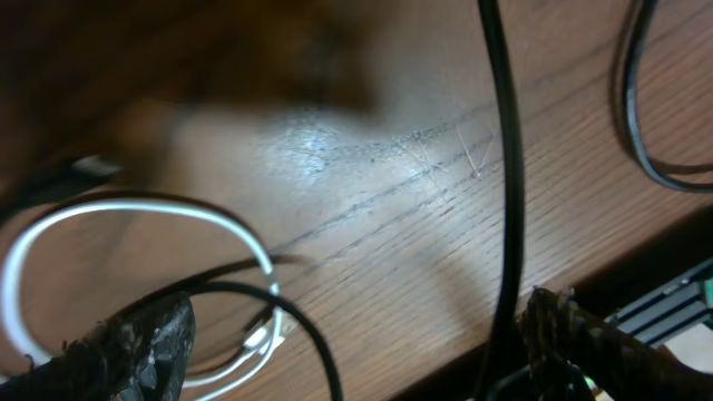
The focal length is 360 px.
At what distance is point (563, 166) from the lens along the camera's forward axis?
0.16 m

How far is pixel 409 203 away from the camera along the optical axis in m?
0.15

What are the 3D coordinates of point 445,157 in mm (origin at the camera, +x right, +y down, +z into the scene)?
(36, -16, 141)

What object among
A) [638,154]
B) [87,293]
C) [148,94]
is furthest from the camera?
[638,154]

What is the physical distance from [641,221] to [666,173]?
28 millimetres

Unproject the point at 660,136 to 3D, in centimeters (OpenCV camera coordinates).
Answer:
(13.7, -2.8, 16.0)

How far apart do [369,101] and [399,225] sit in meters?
0.06

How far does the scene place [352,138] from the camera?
0.422 ft

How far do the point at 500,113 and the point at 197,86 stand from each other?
10.7 centimetres

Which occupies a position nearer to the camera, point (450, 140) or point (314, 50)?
point (314, 50)

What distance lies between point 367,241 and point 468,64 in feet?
0.26

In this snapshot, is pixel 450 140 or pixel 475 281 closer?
pixel 450 140

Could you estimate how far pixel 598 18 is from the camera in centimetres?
12.6

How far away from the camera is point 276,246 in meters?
0.14

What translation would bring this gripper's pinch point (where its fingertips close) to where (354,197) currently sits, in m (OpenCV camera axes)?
(0.001, -0.035, 0.046)

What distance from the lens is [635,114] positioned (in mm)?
149

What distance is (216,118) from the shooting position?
0.377 feet

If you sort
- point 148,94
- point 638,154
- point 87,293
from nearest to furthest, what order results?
point 148,94
point 87,293
point 638,154

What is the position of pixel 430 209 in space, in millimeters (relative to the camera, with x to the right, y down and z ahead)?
(32, 5, 152)

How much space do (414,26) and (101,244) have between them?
13.1 centimetres

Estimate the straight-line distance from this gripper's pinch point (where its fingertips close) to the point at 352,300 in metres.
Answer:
0.07

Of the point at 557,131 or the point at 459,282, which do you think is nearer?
the point at 557,131

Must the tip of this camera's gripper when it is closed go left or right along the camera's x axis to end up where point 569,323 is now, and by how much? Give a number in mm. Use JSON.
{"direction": "right", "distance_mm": 49}

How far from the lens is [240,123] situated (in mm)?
117

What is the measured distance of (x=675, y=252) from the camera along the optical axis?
19.6 centimetres

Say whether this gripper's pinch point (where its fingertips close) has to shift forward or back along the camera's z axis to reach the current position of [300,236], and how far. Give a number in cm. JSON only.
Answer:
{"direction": "forward", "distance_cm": 5.0}

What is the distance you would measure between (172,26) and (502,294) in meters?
0.19
